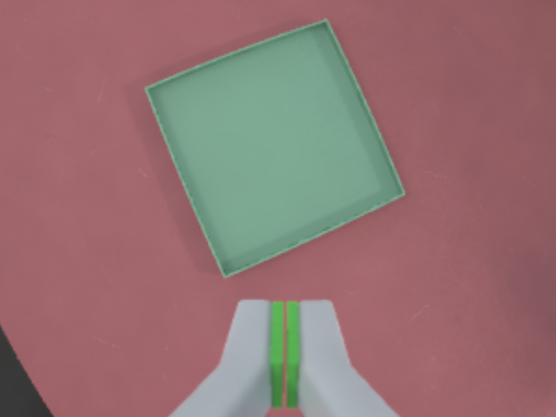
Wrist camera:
Operator: In this picture, how far from the camera is the tray at x=274, y=146 (meters)?
Robot: I'd estimate 0.400 m.
Operator: I need to know: is the point at x=12, y=376 over 0.25 m from the camera?
Robot: yes
Operator: Quick check: how far is the tray at x=274, y=146 from the point at x=551, y=306 (meters)?
Robot: Just about 0.412 m.
Operator: What's the z-distance of the point at x=551, y=306 from the camera (meters)?
Robot: Approximately 0.450 m.
Operator: depth from camera for the point at x=309, y=237
I need it in meters.
Robot: The depth is 0.398 m.
